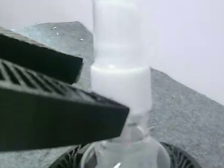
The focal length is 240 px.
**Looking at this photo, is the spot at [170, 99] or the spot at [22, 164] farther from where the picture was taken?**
spot at [170, 99]

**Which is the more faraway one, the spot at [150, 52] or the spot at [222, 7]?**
spot at [150, 52]

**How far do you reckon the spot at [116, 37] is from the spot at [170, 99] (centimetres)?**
37.7

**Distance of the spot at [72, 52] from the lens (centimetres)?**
59.4

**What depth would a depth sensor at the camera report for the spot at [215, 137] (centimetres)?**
36.8

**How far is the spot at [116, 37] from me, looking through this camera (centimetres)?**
8.8

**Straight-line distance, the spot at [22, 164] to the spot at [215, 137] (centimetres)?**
28.2

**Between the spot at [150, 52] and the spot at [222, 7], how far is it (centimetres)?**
19.2

